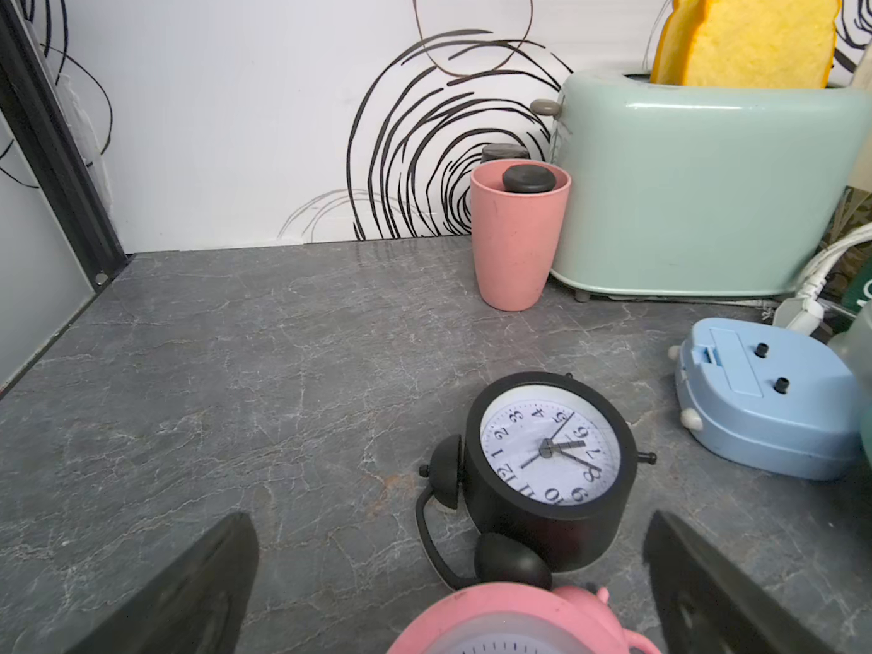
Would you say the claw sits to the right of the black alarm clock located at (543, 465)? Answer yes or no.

No

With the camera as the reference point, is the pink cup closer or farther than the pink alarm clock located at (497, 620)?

Farther

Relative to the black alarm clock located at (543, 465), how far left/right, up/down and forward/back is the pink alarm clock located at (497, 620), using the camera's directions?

Left 2.9 cm, down 3.4 cm, back 5.4 cm

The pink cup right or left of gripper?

Right

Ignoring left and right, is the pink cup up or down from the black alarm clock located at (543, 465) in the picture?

Up

